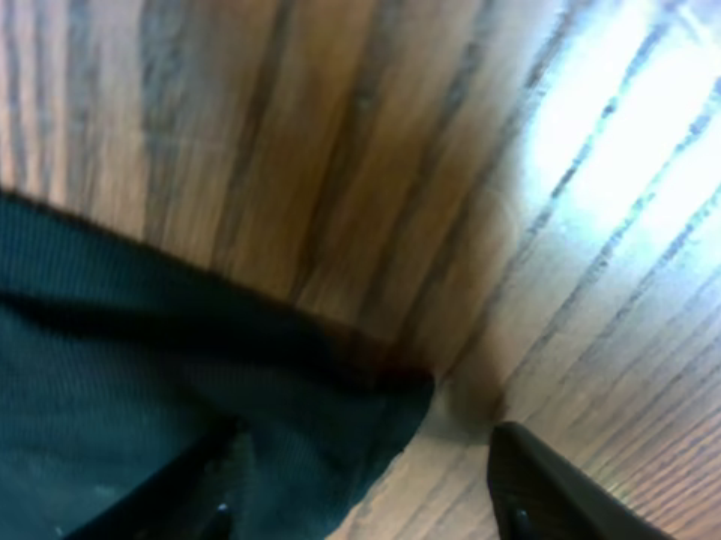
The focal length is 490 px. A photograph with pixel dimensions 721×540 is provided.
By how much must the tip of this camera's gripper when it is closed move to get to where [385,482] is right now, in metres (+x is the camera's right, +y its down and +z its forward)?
(0.004, 0.014, 0.016)

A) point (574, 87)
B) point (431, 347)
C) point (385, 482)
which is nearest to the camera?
point (574, 87)

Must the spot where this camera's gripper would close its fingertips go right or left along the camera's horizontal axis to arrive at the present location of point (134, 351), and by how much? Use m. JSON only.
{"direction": "left", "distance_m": 0.039}

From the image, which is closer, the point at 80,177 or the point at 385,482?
the point at 80,177

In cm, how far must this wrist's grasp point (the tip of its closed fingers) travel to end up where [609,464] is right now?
5.6

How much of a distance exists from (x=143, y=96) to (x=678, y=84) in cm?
6.6

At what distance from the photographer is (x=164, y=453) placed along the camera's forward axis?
0.320 feet

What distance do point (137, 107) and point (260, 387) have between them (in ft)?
0.16

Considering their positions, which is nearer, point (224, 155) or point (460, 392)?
point (224, 155)

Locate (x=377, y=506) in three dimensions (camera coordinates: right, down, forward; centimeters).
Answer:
(0.4, 5.7, 11.7)

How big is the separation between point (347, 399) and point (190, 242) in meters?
0.04

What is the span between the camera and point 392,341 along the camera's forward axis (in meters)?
0.09

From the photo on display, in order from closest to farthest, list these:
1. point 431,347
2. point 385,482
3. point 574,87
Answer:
point 574,87, point 431,347, point 385,482

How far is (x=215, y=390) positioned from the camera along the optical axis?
0.09 metres

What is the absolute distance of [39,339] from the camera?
0.08 metres

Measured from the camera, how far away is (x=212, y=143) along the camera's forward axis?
6.4 cm

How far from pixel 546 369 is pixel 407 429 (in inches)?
1.14

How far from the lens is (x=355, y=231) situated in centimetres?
7.2

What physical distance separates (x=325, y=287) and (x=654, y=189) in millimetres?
50

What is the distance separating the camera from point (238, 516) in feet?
0.30

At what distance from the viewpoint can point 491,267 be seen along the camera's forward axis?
7.5 centimetres

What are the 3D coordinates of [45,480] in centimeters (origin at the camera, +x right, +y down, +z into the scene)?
(-6.6, 4.4, 10.2)

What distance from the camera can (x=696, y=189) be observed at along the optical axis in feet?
0.22

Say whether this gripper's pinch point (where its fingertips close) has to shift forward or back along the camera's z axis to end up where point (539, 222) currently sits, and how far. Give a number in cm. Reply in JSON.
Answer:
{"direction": "back", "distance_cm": 2.4}

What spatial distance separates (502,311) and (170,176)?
0.181 ft

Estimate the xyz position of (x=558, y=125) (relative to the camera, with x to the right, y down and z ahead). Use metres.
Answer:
(0.026, -0.019, 0.062)

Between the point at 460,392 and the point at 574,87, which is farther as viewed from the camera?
the point at 460,392
